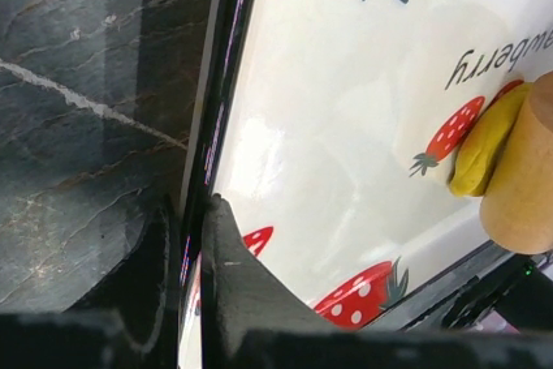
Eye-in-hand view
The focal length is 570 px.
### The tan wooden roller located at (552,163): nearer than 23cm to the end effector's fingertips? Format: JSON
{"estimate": true}

